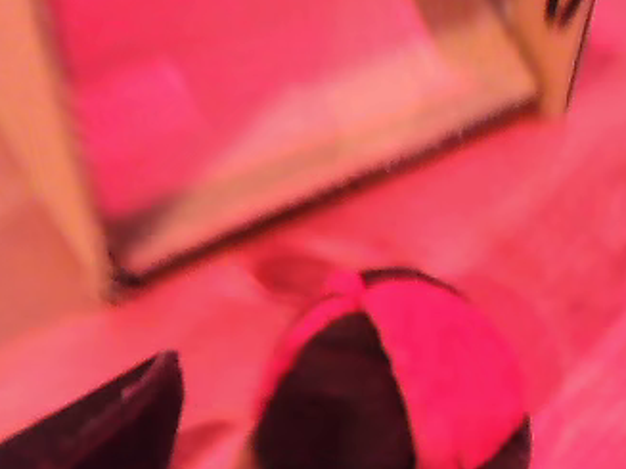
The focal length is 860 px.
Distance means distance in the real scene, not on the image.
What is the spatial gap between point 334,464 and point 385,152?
0.114m

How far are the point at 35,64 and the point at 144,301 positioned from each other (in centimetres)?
7.7

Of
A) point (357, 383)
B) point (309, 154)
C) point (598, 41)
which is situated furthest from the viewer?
point (598, 41)

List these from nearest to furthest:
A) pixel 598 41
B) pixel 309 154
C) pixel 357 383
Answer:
pixel 357 383
pixel 309 154
pixel 598 41

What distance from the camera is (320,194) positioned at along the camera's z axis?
251 millimetres

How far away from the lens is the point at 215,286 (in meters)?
0.237

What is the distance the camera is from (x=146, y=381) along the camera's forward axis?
12.0cm

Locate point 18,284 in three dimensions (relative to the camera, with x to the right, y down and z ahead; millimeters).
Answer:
(-78, 13, 241)

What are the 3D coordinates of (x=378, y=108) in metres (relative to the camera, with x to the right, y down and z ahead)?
(0.020, -0.039, 0.264)

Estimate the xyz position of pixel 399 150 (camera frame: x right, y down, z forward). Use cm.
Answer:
(2.6, -2.5, 25.7)

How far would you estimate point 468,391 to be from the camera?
17.2cm

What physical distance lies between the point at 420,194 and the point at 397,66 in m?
0.044

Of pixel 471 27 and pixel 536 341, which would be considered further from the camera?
pixel 471 27

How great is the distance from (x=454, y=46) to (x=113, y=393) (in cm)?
19.1

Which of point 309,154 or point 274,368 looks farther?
point 309,154

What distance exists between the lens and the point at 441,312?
0.184 m

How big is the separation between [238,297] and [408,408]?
79 millimetres

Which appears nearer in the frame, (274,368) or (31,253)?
(274,368)

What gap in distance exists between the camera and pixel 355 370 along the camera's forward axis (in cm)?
17.4

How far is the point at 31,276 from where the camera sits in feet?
0.796

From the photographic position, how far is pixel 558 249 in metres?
0.240

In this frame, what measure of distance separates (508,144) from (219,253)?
0.097 meters

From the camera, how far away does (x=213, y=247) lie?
0.245 meters
